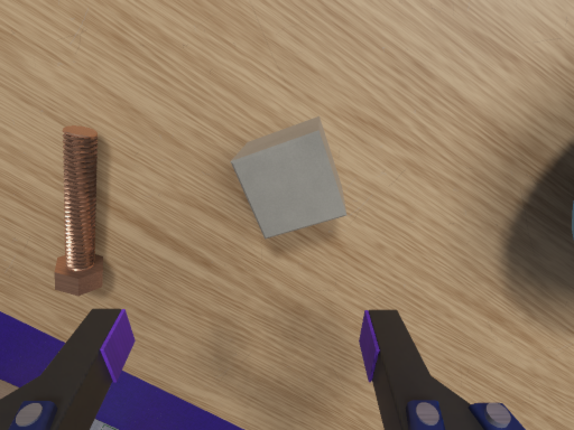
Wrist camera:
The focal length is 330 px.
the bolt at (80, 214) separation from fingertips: 18.7 cm.
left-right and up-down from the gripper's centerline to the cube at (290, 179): 1.5 cm to the right / 0.6 cm up.
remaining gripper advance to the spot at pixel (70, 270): 12.5 cm.
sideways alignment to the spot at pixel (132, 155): 9.4 cm to the left.
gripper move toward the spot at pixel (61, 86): 13.4 cm to the left / 4.2 cm up / 16.2 cm forward.
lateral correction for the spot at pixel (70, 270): 14.9 cm to the left.
